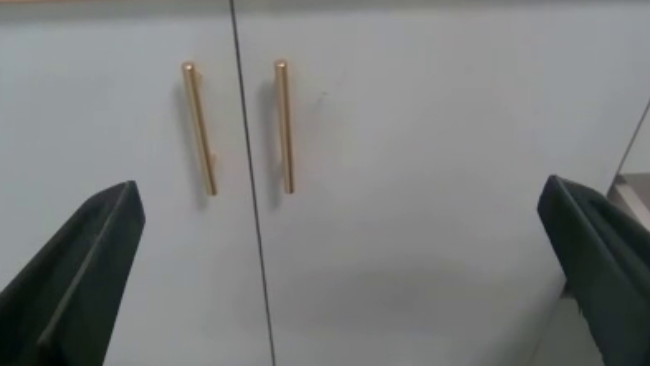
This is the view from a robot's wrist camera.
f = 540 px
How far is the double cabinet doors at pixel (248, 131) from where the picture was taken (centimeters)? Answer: Roughly 47.8 centimeters from the viewpoint.
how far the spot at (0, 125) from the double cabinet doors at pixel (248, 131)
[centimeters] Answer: approx 21.9 centimeters
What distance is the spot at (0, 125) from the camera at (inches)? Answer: 18.2 inches, roughly.
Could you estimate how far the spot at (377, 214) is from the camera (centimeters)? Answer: It's about 55.5 centimeters away.
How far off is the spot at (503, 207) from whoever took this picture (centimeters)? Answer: The depth is 55.9 centimeters.
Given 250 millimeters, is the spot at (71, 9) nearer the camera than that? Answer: no
